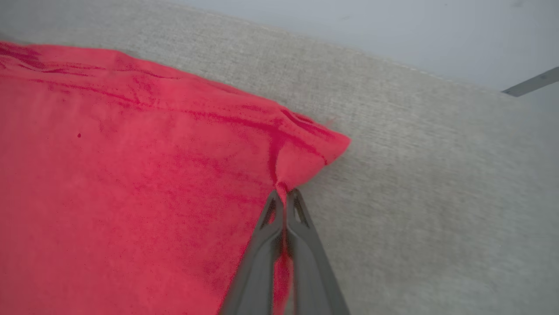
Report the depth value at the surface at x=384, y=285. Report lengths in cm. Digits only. 13.0
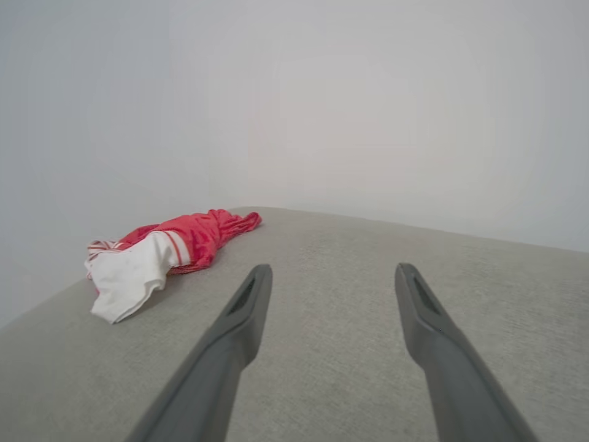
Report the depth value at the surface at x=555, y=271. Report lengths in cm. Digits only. 27.5
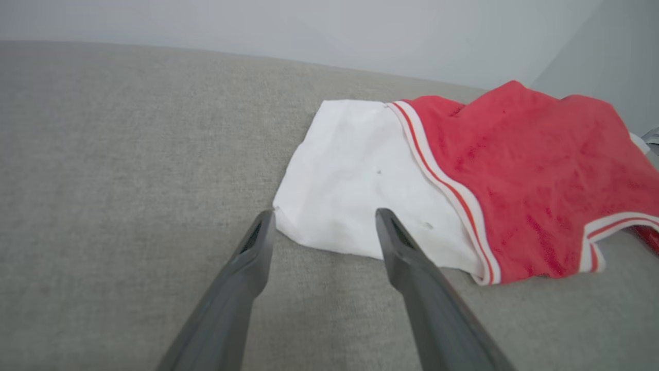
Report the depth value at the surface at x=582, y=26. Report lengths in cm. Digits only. 53.6
